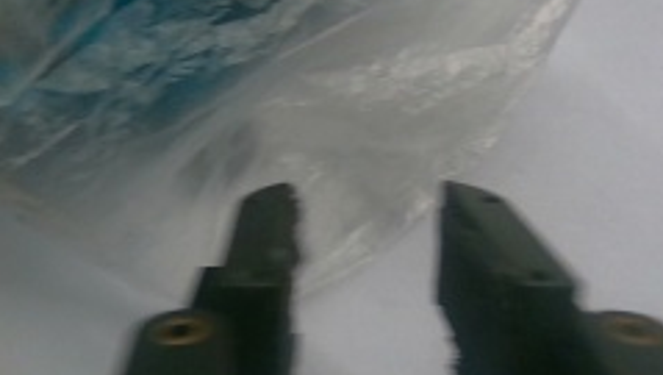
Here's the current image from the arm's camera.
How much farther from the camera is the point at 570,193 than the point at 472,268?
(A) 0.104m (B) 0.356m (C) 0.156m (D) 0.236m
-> (A)
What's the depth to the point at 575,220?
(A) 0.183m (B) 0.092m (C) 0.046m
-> (A)
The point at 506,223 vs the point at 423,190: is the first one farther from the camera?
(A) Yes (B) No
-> (B)
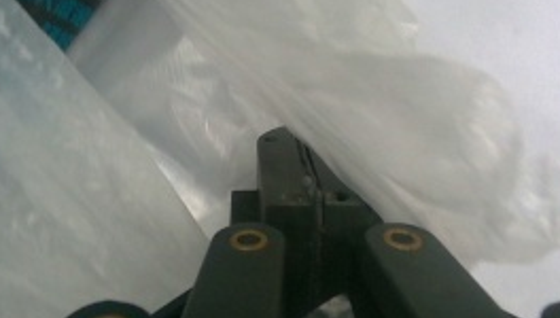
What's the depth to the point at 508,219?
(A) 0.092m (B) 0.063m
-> (A)
